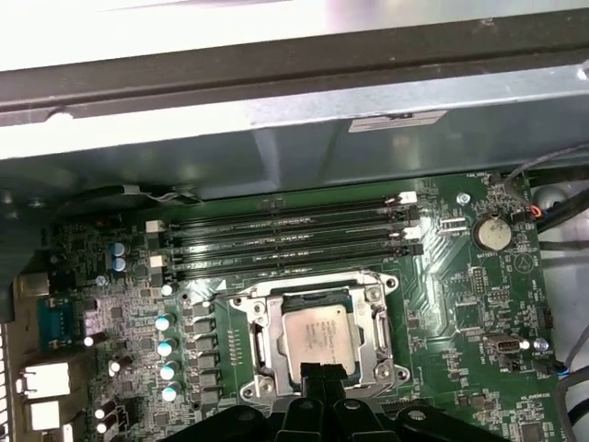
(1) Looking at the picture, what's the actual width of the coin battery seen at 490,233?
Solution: 0.9 inches
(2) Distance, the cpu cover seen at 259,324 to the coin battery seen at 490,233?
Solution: 5.9 inches
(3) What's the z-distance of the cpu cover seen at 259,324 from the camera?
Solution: 8.6 inches
